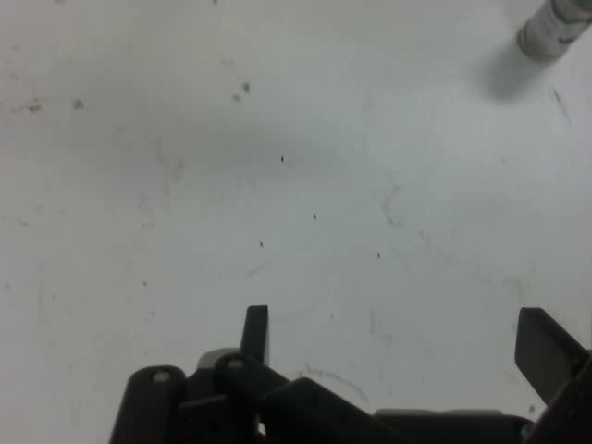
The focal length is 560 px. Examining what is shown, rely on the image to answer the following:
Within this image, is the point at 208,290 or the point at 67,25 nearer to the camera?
the point at 208,290

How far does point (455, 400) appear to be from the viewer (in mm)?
395

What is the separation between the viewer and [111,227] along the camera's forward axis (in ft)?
1.37

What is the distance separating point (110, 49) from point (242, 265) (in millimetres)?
200

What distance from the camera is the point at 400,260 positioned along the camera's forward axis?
41.1 centimetres

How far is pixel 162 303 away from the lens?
40.7cm

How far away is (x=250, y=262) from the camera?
16.21 inches

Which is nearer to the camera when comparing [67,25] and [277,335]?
[277,335]

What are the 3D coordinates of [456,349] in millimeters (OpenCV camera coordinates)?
(114, 91, 401)

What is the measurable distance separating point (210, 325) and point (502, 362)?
209 millimetres

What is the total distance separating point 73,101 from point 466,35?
0.31 meters

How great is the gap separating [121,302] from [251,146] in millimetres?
149

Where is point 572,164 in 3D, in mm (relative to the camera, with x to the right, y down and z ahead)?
(206, -43, 422)

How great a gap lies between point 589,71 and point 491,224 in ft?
0.47

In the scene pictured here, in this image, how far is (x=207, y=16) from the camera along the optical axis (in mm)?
444

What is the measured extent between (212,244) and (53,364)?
140 mm

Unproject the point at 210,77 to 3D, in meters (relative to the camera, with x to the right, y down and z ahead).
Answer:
(-0.066, -0.112, 0.436)

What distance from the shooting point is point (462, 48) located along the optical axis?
0.44 m

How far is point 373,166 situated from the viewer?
42.3cm

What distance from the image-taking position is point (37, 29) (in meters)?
0.44

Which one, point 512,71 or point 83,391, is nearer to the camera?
point 83,391
